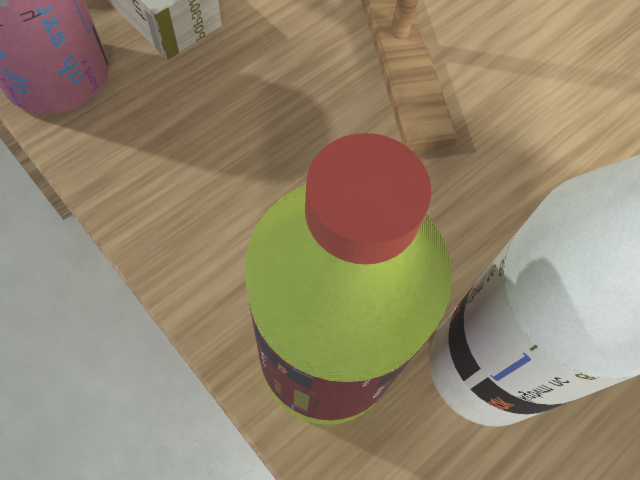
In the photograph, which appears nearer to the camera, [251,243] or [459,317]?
[251,243]

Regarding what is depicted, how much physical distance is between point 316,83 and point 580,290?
24.7 centimetres

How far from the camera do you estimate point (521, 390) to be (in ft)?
0.729

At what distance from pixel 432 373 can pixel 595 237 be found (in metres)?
0.157

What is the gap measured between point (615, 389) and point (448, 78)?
20.3 centimetres

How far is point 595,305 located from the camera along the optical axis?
0.159 m

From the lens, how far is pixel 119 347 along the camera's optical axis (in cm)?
122.1

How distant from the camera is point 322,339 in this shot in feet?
0.563

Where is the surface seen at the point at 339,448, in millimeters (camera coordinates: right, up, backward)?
(9, -98, -282)

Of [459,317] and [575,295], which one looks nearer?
[575,295]

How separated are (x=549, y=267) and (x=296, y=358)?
78 mm

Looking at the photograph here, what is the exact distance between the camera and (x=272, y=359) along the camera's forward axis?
0.690ft

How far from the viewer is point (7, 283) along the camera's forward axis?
1265 millimetres

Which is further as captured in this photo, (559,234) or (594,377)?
(594,377)

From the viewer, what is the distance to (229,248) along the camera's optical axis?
1.055 feet

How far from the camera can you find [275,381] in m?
0.244

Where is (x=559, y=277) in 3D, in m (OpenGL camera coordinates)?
(0.066, -0.010, -0.165)

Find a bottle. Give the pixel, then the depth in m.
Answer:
(345, 289), 0.160 m
